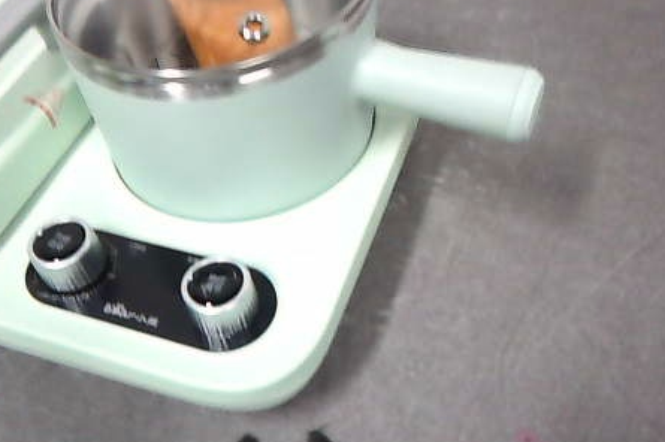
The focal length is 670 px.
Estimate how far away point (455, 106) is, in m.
0.302
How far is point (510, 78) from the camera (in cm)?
29.0
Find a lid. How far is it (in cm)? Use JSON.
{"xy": [150, 12], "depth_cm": 35.6}
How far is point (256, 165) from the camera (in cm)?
32.1
